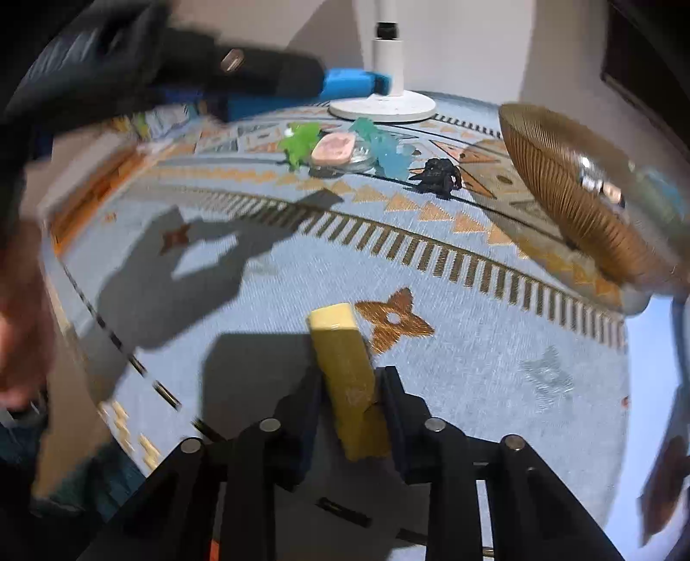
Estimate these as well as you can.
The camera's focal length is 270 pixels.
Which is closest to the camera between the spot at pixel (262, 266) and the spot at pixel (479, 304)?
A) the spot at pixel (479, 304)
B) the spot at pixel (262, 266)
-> A)
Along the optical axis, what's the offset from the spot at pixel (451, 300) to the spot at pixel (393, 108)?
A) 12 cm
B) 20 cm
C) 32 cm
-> A)
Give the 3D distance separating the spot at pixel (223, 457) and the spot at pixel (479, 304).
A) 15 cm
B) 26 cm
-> A)
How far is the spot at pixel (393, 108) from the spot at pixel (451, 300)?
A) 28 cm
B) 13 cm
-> A)
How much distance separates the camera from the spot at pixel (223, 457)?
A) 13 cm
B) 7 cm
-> B)
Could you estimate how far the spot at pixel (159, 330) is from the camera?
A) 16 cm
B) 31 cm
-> A)
